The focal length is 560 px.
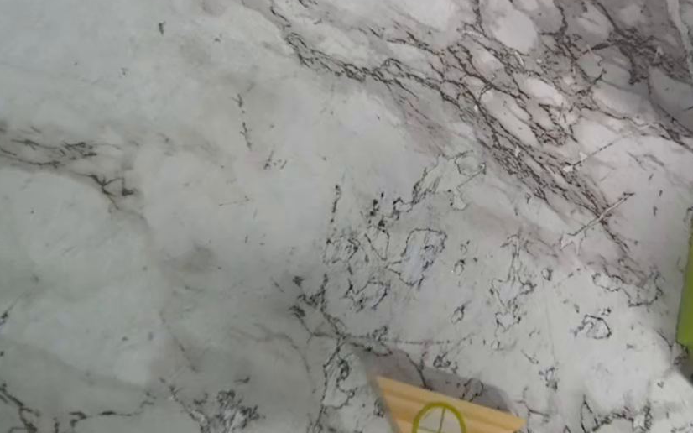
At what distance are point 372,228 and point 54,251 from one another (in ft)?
0.348

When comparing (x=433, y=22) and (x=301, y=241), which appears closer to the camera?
(x=301, y=241)

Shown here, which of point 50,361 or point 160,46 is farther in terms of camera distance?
point 160,46

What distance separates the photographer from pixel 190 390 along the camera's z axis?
0.649ft

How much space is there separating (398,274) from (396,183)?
34 millimetres

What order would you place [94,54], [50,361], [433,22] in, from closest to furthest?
[50,361]
[94,54]
[433,22]

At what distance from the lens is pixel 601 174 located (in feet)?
0.775

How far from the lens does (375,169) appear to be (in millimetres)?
225

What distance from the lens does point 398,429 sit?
18.8cm

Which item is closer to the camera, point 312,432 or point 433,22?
point 312,432

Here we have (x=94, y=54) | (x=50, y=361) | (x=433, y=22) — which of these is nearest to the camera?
(x=50, y=361)

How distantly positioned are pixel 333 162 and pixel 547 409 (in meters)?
0.120

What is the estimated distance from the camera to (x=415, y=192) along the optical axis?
0.735 feet

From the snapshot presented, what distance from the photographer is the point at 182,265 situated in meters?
0.208

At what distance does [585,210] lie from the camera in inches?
9.08

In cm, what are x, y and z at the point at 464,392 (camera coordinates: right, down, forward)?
(4.5, 6.0, 20.6)

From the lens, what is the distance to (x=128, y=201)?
0.212 m

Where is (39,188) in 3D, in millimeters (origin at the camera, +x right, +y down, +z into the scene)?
(-100, -10, 210)

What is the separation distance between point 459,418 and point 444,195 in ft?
0.261

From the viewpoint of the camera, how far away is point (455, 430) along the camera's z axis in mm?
188

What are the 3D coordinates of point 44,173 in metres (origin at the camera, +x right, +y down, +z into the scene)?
(-0.100, -0.014, 0.212)

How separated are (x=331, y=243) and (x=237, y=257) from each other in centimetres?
3.4

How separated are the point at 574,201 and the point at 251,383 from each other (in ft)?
0.475
